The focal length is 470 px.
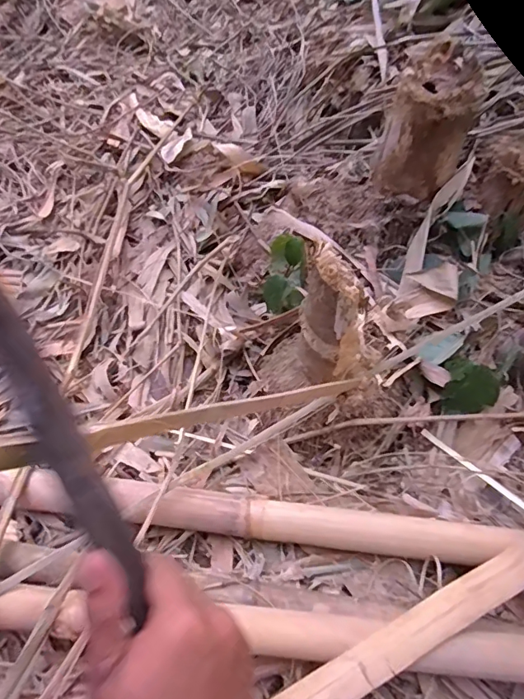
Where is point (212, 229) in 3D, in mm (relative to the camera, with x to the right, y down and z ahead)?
(-102, -249, 986)

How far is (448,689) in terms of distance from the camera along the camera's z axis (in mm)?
496

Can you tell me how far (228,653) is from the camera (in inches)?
9.91

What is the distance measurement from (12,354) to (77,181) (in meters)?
0.926

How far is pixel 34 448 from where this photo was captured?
234 mm

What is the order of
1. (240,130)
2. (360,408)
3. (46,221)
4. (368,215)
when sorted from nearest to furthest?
(360,408) < (368,215) < (46,221) < (240,130)

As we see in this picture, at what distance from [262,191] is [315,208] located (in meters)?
0.223

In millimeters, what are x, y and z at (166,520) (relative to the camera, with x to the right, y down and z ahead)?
(-114, 203, 563)

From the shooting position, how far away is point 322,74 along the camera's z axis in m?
1.155

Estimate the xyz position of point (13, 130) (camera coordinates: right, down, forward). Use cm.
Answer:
(-58.5, -51.5, 111.6)

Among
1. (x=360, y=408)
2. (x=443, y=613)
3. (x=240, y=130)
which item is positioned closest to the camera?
(x=443, y=613)

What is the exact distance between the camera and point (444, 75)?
675mm

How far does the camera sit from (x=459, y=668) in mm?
437

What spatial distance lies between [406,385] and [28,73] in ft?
4.247

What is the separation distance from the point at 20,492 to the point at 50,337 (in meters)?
0.311

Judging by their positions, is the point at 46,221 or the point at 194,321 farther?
the point at 46,221

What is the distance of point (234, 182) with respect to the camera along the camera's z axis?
3.433 feet

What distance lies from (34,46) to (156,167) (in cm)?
67.0

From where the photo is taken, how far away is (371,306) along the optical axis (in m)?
0.648

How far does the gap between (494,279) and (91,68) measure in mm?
1268

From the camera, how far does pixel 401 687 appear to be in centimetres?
49.2

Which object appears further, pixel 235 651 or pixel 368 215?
pixel 368 215

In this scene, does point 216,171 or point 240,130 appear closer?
point 216,171
